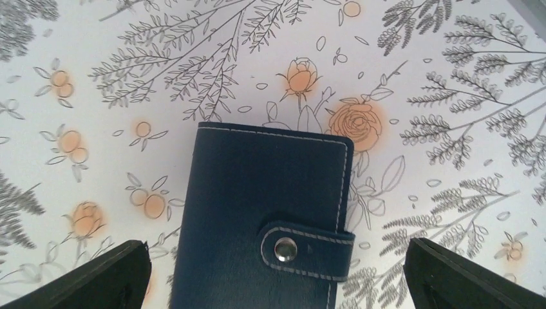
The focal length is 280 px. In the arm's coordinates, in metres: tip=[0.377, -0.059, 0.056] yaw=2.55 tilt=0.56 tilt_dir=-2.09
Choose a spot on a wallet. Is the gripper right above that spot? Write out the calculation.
Wallet: pixel (266, 243)
Going straight down, the gripper lands at: (282, 243)
Error right in the picture ≈ -0.006 m
Error up in the picture ≈ 0.001 m
Picture right, in the arm's axes = (cos(yaw), sin(yaw)) = (cos(2.55), sin(2.55)) = (-0.830, 0.558)
Picture up, in the arm's axes = (-sin(yaw), cos(yaw)) = (-0.558, -0.830)
Move = error right * picture right + error up * picture up = -0.006 * (-0.830, 0.558) + 0.001 * (-0.558, -0.830) = (0.004, -0.004) m
Goal = tip + move = (0.377, -0.059) + (0.004, -0.004) = (0.381, -0.063) m
Distance to move = sqrt(0.004^2 + (-0.004)^2) = 0.006 m
Lined up (within 0.02 m)? 0.006 < 0.02, so yes
